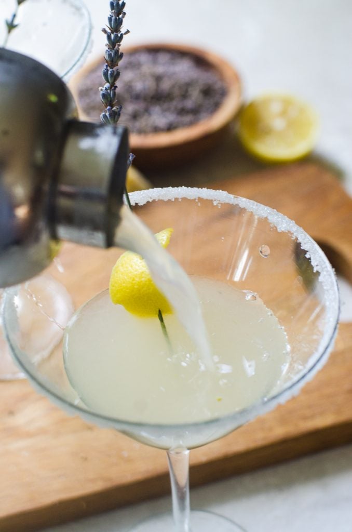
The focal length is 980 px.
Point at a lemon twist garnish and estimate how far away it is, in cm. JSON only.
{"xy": [138, 284], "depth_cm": 38.4}
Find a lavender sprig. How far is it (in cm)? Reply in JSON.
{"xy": [112, 88], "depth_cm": 35.8}
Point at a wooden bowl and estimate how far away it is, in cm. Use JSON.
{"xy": [184, 136], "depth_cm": 60.7}
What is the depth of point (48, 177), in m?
0.302
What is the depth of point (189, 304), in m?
0.363
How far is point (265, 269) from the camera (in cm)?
42.2
